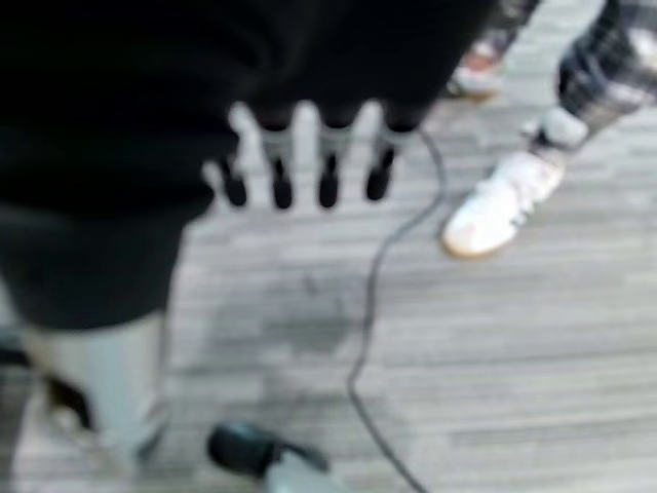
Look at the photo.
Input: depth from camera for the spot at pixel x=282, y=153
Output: 0.143 m
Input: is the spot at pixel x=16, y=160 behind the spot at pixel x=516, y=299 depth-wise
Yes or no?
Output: no
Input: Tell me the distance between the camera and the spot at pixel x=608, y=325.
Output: 0.544 m
